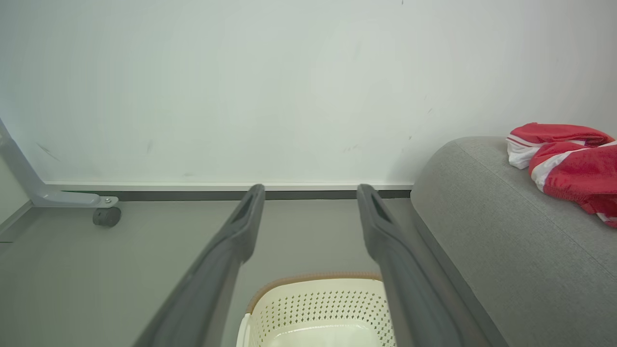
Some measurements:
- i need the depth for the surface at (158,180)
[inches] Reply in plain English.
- The camera is separated from the surface at (158,180) by 26.7 in.
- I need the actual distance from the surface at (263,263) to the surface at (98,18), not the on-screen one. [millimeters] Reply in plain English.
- In the real scene, the surface at (263,263) and the surface at (98,18) are separated by 657 mm, point to point.
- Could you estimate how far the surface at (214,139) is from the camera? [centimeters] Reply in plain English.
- The surface at (214,139) sits 63.5 cm from the camera.
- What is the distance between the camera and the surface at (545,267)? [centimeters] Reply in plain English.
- The surface at (545,267) lies at roughly 36.9 cm from the camera.
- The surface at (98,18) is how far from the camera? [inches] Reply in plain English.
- The depth of the surface at (98,18) is 17.3 in.
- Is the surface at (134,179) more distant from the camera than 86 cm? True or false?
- False
